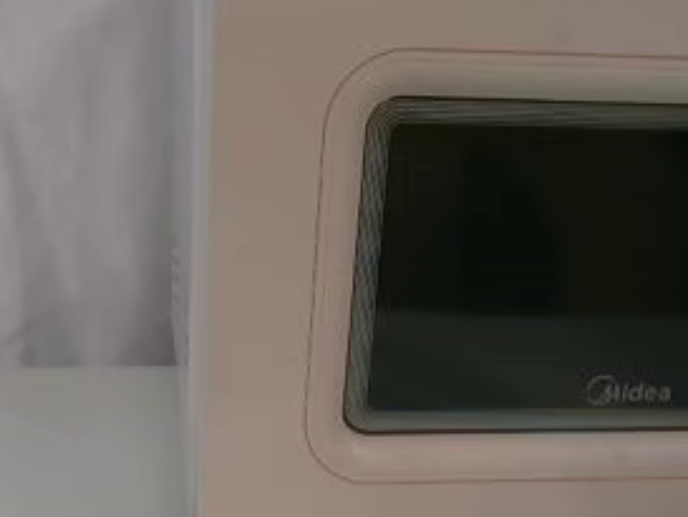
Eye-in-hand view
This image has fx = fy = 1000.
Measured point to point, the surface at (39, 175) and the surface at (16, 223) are 3.5 cm apart.
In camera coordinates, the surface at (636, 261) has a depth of 38.2 cm.
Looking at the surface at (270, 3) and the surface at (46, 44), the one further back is the surface at (46, 44).
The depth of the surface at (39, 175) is 63.8 cm.
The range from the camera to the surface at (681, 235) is 38.2 cm.
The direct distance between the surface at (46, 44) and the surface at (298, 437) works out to 36.4 cm.
